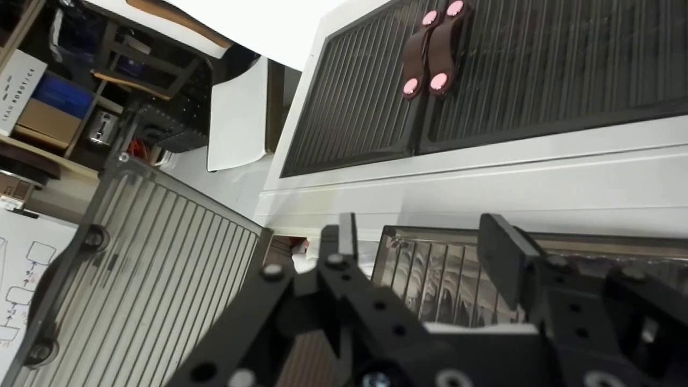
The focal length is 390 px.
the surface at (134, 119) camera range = 147.9 centimetres
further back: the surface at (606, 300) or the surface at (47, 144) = The surface at (47, 144)
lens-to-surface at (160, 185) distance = 32.2 centimetres
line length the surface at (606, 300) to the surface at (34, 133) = 215.7 centimetres
